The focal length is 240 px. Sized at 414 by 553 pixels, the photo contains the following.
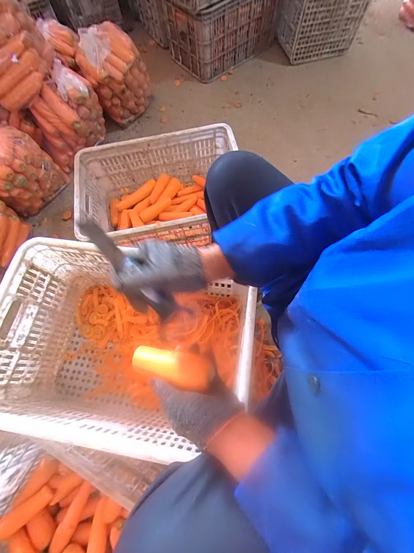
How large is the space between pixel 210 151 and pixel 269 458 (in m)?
0.929

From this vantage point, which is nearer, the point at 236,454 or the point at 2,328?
the point at 236,454

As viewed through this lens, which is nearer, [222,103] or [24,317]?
[24,317]

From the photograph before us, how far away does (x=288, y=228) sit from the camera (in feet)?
1.058

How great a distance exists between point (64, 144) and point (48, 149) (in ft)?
0.270

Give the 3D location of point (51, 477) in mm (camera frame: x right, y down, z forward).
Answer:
(-420, 542, 657)

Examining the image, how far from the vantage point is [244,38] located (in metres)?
1.386

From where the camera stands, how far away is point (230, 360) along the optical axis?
2.354 feet

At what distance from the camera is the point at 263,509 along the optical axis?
257mm

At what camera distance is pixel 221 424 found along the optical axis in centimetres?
29.4

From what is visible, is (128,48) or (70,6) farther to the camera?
(70,6)

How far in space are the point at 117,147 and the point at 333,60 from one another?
1.385m

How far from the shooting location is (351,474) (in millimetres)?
203

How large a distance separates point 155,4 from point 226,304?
5.896 feet

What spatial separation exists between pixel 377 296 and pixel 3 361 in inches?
31.18

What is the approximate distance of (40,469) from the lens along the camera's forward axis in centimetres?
65.3

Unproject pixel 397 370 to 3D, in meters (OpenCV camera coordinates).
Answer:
(0.142, 0.069, 0.180)

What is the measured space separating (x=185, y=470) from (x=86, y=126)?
49.60 inches

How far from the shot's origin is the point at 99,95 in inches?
42.53

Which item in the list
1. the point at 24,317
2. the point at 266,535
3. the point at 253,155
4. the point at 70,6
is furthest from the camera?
the point at 70,6

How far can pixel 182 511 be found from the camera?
0.984ft

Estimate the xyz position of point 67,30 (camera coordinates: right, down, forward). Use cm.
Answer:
(-62.2, -109.5, 108.5)

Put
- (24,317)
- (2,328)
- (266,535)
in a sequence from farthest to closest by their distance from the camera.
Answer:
1. (24,317)
2. (2,328)
3. (266,535)
